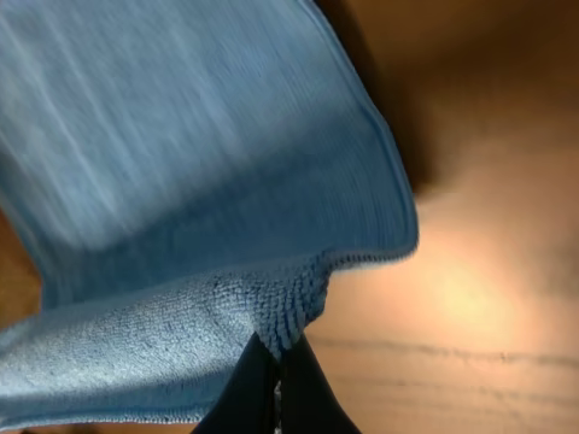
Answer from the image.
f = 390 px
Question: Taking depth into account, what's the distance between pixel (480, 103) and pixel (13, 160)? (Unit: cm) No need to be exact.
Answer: approximately 29 cm

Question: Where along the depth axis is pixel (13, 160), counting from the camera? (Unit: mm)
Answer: approximately 269 mm

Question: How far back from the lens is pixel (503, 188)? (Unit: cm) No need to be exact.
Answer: approximately 13 cm

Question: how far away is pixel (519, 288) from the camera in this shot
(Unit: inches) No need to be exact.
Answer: approximately 6 in

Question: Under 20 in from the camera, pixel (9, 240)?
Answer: yes

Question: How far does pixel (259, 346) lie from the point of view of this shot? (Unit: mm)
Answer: approximately 81 mm

